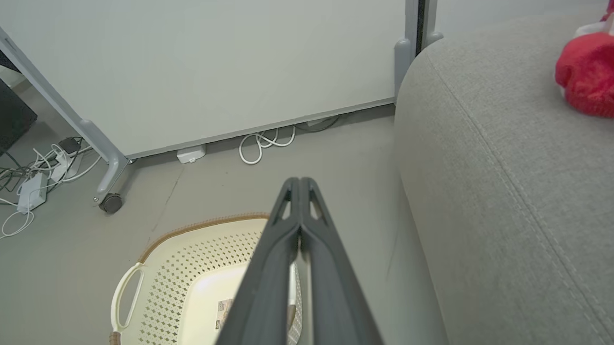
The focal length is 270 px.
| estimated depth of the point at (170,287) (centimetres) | 50.9 |
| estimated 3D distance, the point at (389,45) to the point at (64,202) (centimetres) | 121.3 |
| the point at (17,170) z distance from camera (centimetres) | 116.3 |
